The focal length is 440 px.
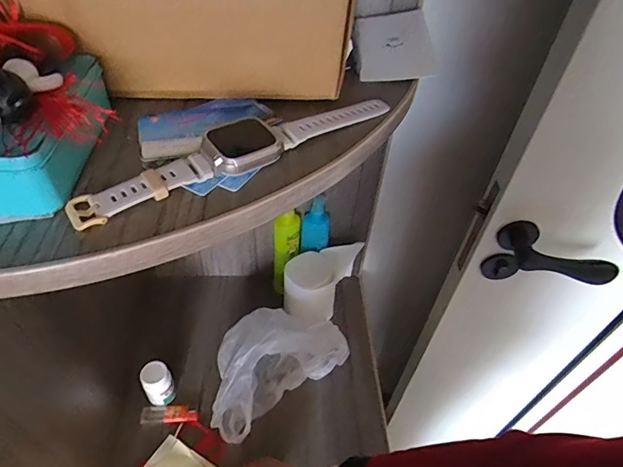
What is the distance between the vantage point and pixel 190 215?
0.846 feet

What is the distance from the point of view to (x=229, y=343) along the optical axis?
25.53 inches

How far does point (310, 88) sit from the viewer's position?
1.111ft

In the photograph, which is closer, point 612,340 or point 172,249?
point 172,249

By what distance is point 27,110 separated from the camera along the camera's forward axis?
243mm

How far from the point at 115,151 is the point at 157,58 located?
0.077m

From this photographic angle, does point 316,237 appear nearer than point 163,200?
No

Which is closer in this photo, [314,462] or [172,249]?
[172,249]

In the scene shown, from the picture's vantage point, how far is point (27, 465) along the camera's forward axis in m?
0.381

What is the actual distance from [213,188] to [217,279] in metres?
0.548

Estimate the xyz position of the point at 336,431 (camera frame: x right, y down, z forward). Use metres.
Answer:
(0.037, 0.286, 0.630)

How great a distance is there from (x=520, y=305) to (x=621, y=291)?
162mm

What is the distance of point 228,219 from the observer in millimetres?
261

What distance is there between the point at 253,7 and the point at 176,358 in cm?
61.0

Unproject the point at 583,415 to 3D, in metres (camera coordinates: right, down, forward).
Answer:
(0.552, 0.370, 0.882)

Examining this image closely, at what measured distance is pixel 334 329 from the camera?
642mm

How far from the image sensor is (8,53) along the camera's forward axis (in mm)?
263

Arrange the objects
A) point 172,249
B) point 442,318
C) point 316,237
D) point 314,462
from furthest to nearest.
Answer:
point 442,318 → point 316,237 → point 314,462 → point 172,249

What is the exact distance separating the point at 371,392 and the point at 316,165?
49.0 cm

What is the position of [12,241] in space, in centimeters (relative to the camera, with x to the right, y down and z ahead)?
(-16.2, 0.4, 23.6)

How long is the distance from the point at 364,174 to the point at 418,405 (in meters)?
0.713

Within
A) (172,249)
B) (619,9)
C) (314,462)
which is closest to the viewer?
(172,249)

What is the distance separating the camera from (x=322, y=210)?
67.3cm
